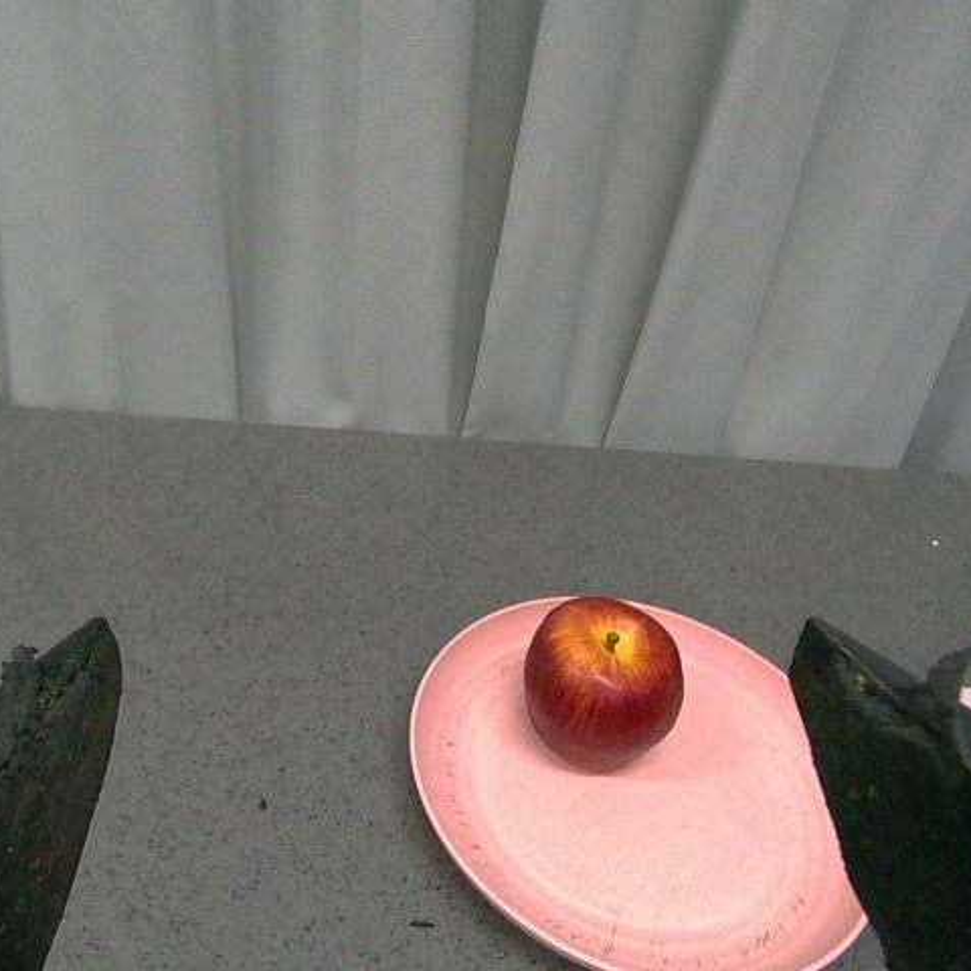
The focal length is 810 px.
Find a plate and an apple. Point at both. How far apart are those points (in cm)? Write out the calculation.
Plate: pixel (694, 858), depth ≈ 37.6 cm
Apple: pixel (601, 668), depth ≈ 38.4 cm
Offset across the image ≈ 9.7 cm
Depth offset = 38.4 - 37.6 = 0.8 cm
Total distance = √(offset across the image² + depth offset²) = √(9.7² + 0.8²) = 9.7 cm
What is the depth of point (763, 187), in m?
0.577
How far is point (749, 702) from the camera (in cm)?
44.9
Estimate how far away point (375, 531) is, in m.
0.594
